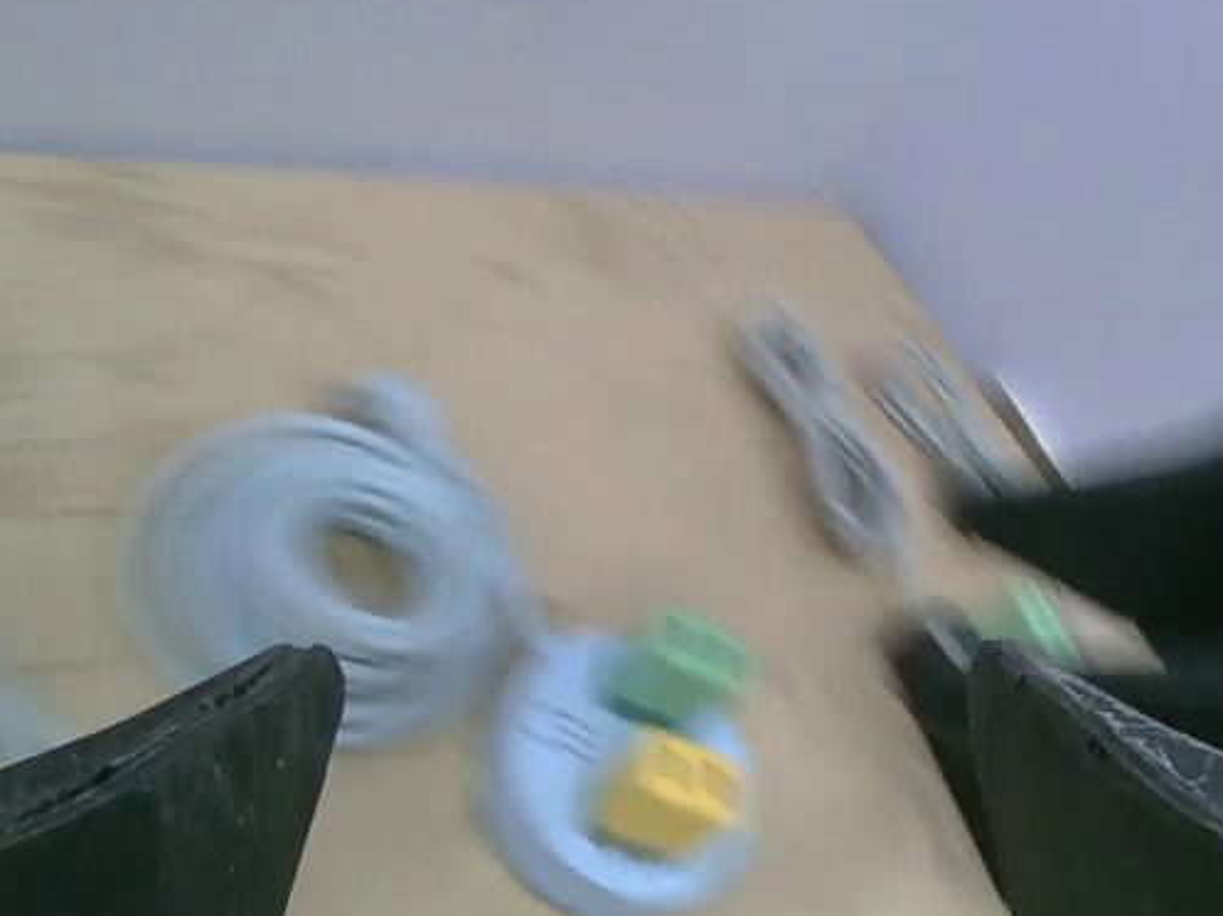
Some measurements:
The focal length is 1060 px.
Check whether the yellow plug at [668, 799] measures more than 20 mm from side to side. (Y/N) Y
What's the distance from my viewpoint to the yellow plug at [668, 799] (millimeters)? 351
